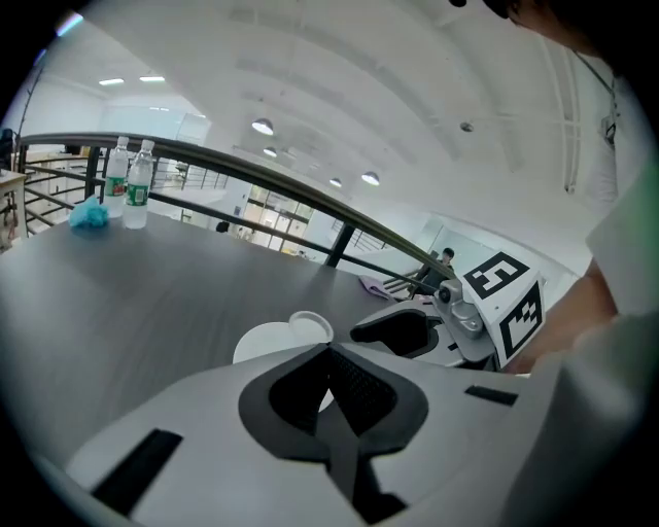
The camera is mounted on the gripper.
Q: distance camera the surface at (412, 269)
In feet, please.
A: 11.1
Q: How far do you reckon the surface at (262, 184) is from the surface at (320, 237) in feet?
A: 21.8
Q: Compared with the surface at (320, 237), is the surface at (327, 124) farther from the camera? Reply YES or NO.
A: NO
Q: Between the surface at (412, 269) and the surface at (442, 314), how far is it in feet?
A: 12.2
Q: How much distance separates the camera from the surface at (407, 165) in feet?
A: 13.6
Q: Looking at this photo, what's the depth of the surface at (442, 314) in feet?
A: 0.5
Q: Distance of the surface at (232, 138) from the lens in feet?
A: 15.3
